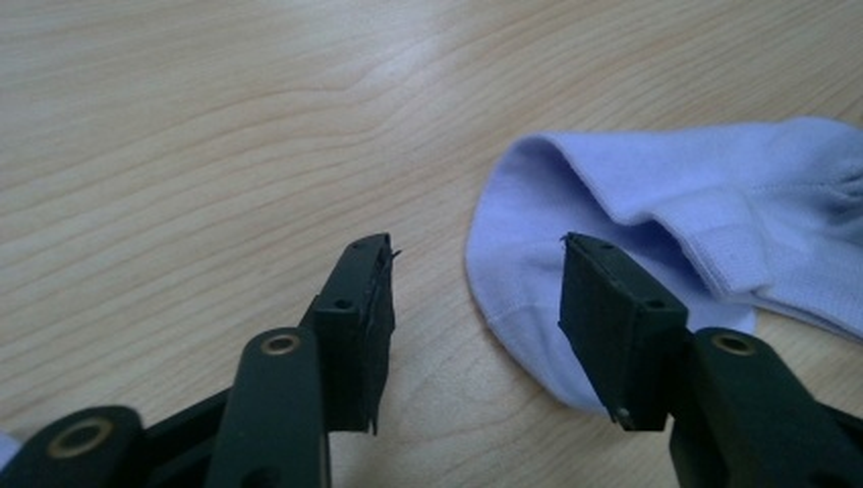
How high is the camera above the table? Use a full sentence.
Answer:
The camera is 11.1 cm above the table.
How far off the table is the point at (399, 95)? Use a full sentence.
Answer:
Relative to the table, the height of the point at (399, 95) is 0.0 cm.
